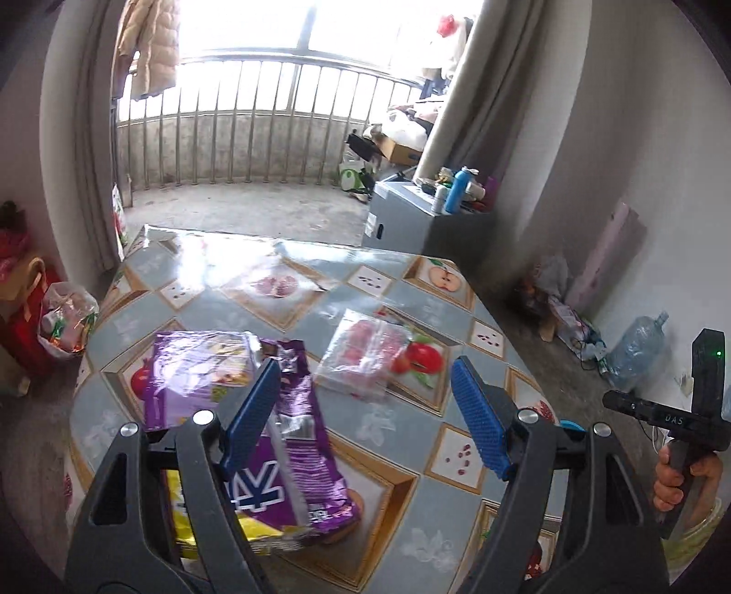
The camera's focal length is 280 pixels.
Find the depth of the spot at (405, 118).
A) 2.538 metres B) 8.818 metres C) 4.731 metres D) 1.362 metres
D
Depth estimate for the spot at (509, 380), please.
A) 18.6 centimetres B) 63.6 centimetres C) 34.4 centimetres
C
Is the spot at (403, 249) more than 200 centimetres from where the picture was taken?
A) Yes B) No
B
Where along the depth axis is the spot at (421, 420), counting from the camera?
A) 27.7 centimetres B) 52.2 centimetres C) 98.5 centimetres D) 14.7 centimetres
A
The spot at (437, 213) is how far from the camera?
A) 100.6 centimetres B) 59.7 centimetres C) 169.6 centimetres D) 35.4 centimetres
A
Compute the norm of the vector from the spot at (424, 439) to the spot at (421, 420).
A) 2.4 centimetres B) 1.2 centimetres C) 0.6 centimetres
A
